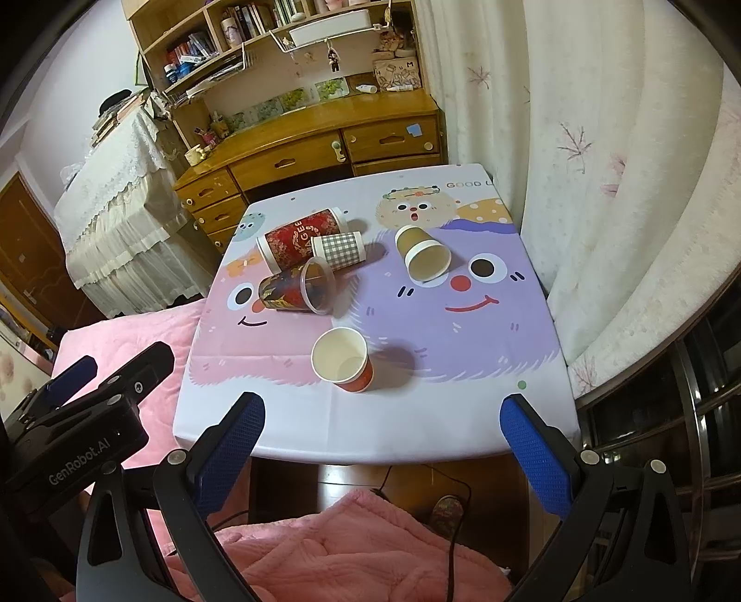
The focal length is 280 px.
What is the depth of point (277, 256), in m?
0.520
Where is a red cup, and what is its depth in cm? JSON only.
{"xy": [300, 243], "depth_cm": 52.9}
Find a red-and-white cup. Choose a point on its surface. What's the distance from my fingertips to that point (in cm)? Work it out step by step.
Where the fingertips would meet: pixel (380, 396), depth ≈ 12.9 cm
Red-and-white cup: pixel (342, 360), depth ≈ 37.5 cm
Ahead = object depth - fingertip depth = 37.5 - 12.9 = 24.6 cm
Right of the fingertips ≈ -4.9 cm
Down from the fingertips ≈ 1.9 cm
Total distance = sqrt(ahead^2 + right^2 + down^2) = sqrt(24.6^2 + (-4.9)^2 + 1.9^2) = 25.2 cm
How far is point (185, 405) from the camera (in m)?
0.444
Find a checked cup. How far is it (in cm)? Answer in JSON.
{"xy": [337, 249], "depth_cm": 49.7}
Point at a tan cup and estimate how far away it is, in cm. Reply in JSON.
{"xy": [423, 253], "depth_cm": 45.4}
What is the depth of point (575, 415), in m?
0.322
